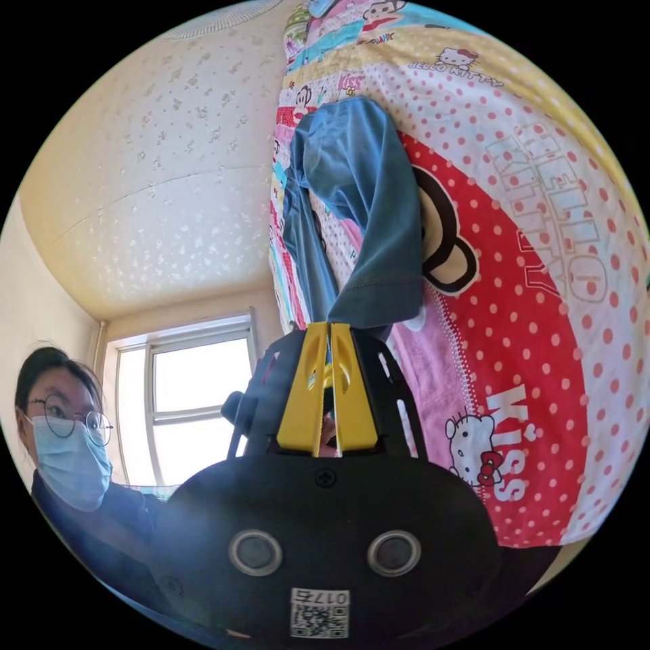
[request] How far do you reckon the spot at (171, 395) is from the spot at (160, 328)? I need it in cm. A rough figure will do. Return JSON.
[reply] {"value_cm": 73}
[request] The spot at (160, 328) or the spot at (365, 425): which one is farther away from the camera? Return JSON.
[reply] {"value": "spot at (160, 328)"}
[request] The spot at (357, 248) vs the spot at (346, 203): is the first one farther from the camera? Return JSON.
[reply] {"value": true}
